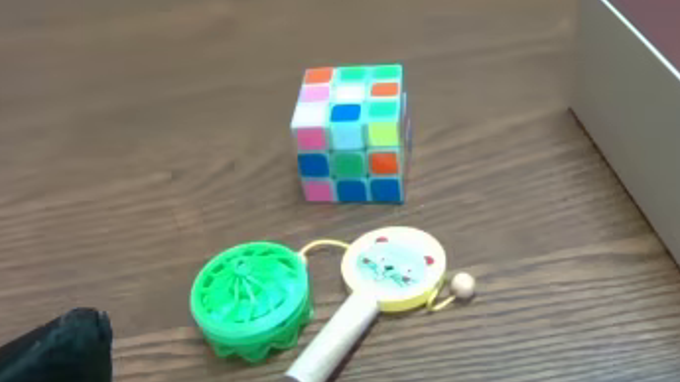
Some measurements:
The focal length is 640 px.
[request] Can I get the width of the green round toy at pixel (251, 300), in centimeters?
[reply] To fit around the green round toy at pixel (251, 300), the fingers should spread 5.1 centimeters.
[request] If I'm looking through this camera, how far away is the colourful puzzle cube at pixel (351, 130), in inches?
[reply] From where the picture was taken, the colourful puzzle cube at pixel (351, 130) is about 12.9 inches away.
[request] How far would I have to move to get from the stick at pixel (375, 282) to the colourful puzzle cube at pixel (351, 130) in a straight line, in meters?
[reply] distance from the stick at pixel (375, 282) to the colourful puzzle cube at pixel (351, 130) is roughly 0.077 meters
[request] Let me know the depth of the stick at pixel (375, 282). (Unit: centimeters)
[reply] The stick at pixel (375, 282) is at a depth of 29.8 centimeters.
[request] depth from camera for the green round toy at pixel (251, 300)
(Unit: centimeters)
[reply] The range from the camera to the green round toy at pixel (251, 300) is 28.1 centimeters.
